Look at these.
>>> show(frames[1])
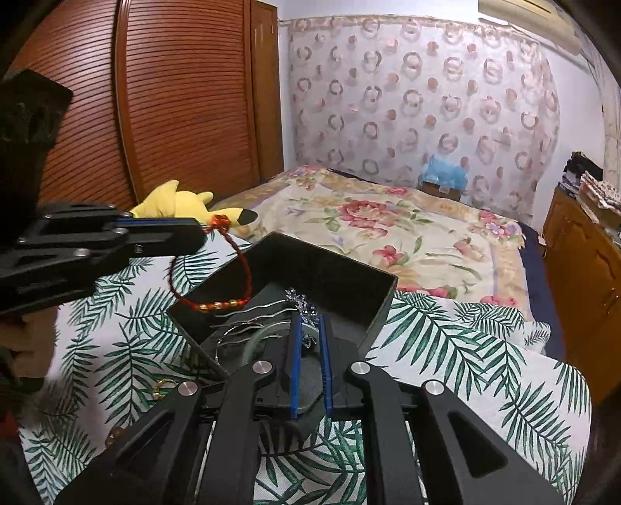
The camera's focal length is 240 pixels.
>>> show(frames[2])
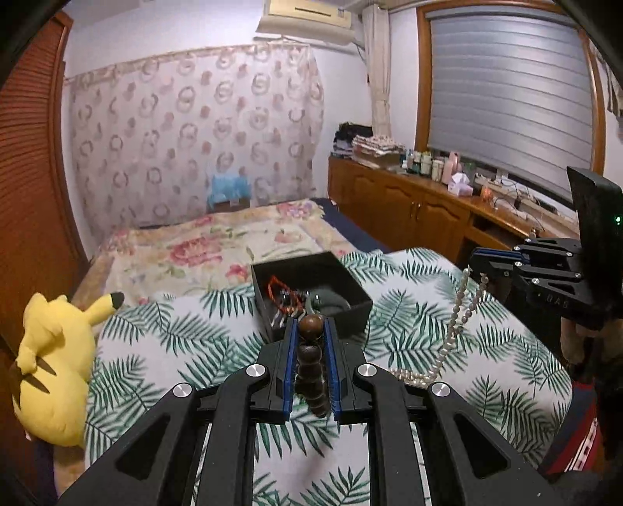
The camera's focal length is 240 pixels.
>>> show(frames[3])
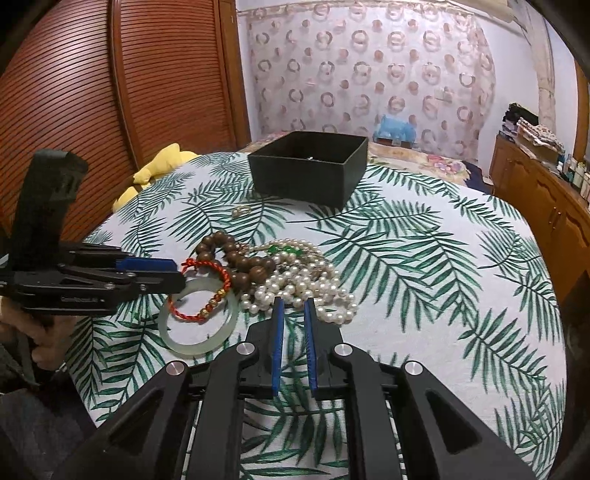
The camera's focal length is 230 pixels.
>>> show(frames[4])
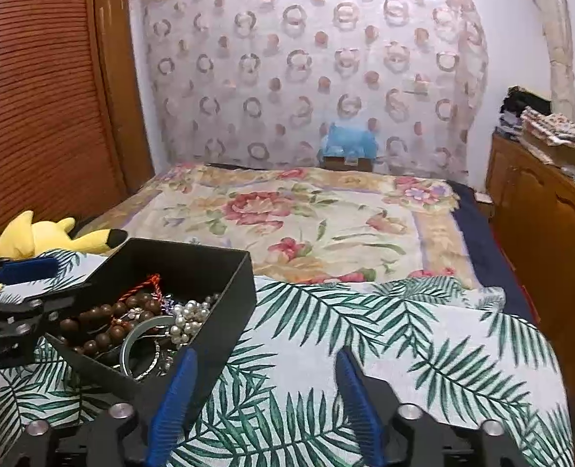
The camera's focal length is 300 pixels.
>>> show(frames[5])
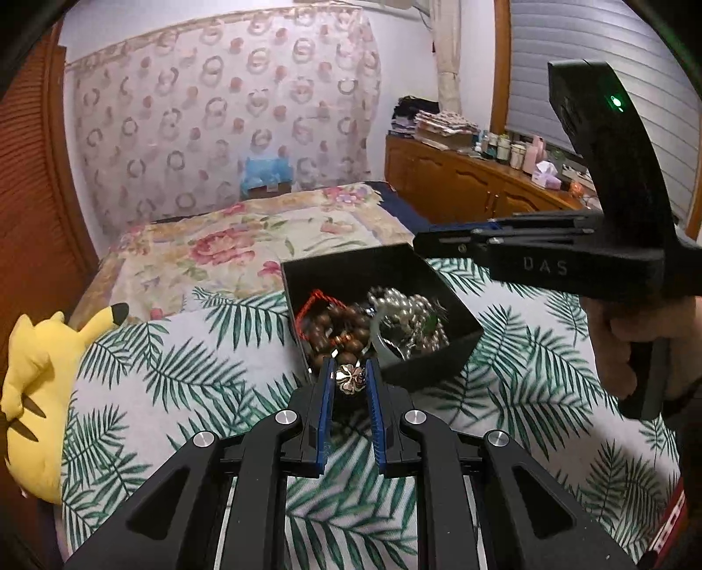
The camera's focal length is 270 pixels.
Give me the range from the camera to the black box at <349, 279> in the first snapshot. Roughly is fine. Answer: Approx. 8 inches
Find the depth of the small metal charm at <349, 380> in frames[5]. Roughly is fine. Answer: Approx. 5 inches
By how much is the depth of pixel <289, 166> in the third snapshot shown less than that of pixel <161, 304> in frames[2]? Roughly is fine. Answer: 3 inches
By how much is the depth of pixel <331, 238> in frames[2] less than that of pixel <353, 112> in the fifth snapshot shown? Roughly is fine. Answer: 20 inches
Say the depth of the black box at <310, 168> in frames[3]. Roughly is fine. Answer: Approx. 9 inches
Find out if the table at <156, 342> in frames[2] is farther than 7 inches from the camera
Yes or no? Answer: Yes
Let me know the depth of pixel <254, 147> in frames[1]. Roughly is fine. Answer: Approx. 48 inches
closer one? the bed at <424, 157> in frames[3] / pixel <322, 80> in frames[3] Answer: The bed at <424, 157> in frames[3]
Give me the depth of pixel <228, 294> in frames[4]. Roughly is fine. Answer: Approx. 8 inches
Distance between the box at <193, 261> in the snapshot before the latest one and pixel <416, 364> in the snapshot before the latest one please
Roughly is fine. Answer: Approx. 8 inches
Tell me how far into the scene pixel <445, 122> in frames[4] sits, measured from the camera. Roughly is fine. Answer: Approx. 65 inches
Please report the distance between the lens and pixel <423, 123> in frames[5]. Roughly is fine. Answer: Approx. 58 inches
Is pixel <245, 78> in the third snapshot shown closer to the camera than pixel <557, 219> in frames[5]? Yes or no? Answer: No
